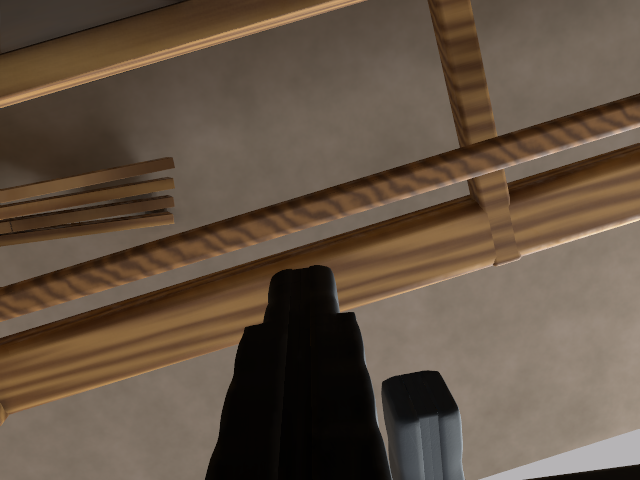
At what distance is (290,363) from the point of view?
0.137m

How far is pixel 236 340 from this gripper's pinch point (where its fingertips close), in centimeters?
133.2

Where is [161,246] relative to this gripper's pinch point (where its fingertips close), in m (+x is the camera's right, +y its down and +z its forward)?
(-0.340, -0.007, 1.072)

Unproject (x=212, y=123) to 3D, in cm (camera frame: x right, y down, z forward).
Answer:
(-32.3, -35.0, 176.5)

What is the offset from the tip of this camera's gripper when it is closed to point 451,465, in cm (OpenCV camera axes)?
(4.8, 5.2, -1.7)

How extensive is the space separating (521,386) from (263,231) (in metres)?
1.290

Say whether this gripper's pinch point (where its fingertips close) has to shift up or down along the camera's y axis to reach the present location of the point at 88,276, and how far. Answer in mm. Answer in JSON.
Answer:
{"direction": "down", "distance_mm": 58}

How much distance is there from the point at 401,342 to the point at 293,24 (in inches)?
42.69

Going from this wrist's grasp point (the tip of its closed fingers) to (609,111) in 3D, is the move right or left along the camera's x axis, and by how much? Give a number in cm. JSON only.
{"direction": "right", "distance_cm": 64.6}

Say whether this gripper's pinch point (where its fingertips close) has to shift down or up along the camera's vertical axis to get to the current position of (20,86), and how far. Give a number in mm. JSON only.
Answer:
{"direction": "up", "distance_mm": 154}

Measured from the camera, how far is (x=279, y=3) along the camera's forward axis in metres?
0.519

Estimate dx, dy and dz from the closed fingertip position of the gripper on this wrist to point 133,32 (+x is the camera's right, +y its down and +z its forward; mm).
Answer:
(-157, -201, 301)

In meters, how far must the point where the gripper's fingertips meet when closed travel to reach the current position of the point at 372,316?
1.793

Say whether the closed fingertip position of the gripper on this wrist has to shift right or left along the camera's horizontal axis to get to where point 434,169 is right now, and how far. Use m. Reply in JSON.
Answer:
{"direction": "right", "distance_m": 0.257}

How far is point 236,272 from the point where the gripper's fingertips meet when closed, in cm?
131.6

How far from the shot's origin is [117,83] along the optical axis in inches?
67.34

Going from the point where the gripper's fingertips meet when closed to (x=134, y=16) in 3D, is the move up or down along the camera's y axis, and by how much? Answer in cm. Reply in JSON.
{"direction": "up", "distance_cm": 21.4}

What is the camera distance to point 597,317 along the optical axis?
206.0 centimetres

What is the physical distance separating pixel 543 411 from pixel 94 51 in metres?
2.070

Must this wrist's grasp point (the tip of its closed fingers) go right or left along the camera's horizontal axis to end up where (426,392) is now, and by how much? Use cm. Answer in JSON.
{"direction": "right", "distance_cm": 4.0}
